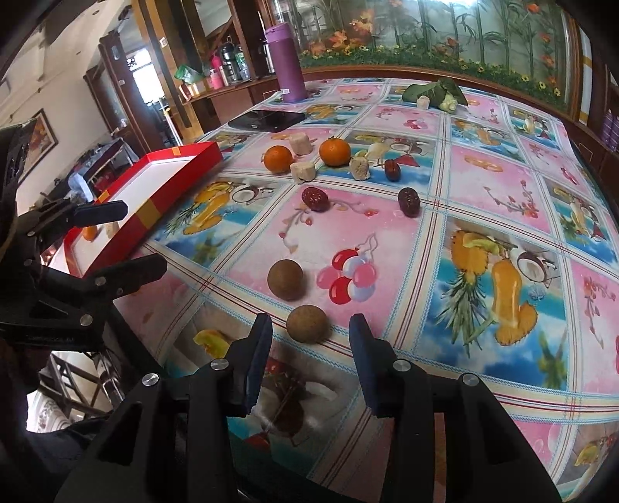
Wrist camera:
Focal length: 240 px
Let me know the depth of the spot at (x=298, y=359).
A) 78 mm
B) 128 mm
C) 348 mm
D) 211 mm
B
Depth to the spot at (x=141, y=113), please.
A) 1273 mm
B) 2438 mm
B
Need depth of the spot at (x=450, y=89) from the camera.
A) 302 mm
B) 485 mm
A
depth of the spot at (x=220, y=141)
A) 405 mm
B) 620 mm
A
